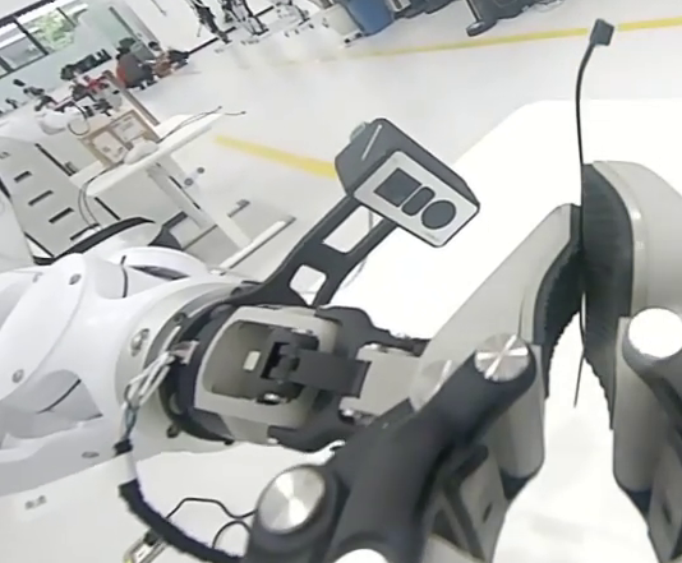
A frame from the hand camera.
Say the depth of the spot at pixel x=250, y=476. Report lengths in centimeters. 177.1 cm from the camera.
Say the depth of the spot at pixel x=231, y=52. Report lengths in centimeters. 657.7 cm from the camera.
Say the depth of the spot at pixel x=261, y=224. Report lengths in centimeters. 324.3 cm from the camera.
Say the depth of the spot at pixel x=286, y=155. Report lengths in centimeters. 388.8 cm from the camera.
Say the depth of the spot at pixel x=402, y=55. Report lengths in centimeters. 426.6 cm from the camera.
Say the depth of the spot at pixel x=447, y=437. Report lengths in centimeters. 7.8 cm from the camera.
